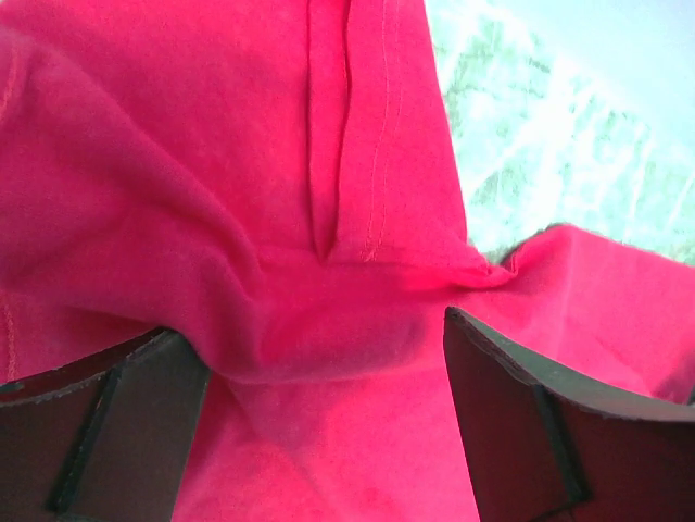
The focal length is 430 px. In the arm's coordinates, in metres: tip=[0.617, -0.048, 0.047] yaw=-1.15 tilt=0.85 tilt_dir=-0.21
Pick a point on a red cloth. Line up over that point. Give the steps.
Red cloth: at (228, 171)
Where the gripper would land: (322, 310)
Offset right in the picture ≈ -0.028 m
Offset up in the picture ≈ 0.049 m
Picture right, in the arm's axes = (cos(yaw), sin(yaw)) = (cos(-1.15), sin(-1.15)) = (0.408, -0.913)
Picture up, in the arm's axes = (-sin(yaw), cos(yaw)) = (0.913, 0.408)
Move = offset right × picture right + offset up × picture up = -0.028 × (0.408, -0.913) + 0.049 × (0.913, 0.408) = (0.033, 0.046) m
Target = tip + move = (0.617, -0.048) + (0.033, 0.046) = (0.650, -0.002) m
Distance to move = √(0.033² + 0.046²) = 0.057 m
Already lined up (within 0.02 m)? 0.057 ≥ 0.02, so no
